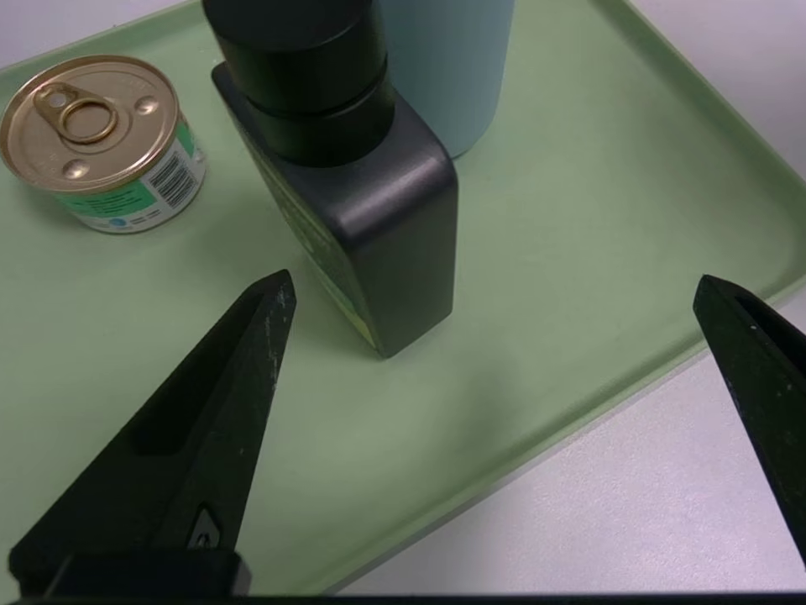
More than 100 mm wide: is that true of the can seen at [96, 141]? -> no
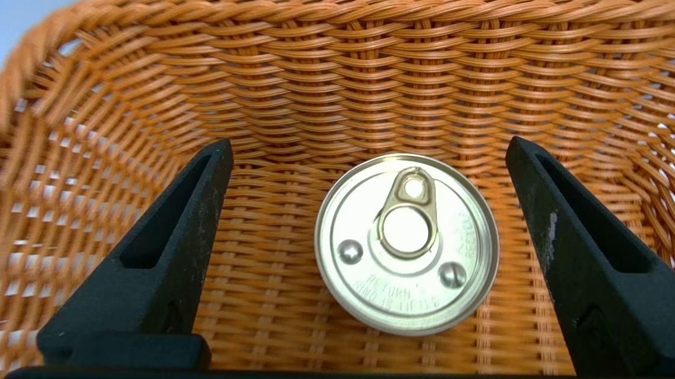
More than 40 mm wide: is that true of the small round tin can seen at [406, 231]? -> yes
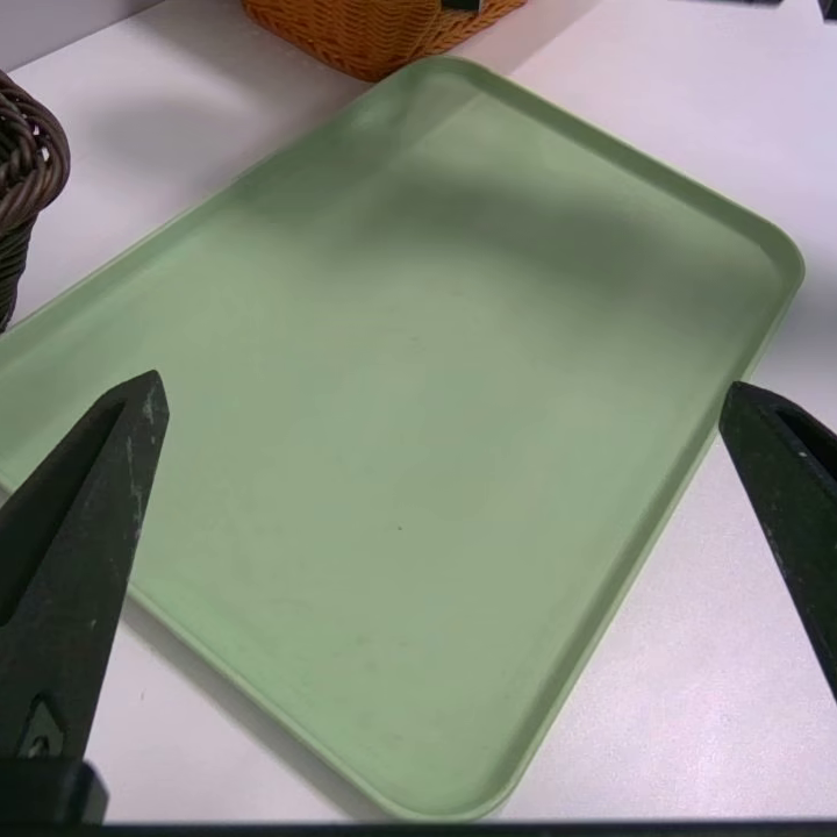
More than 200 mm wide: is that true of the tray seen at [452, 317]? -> yes
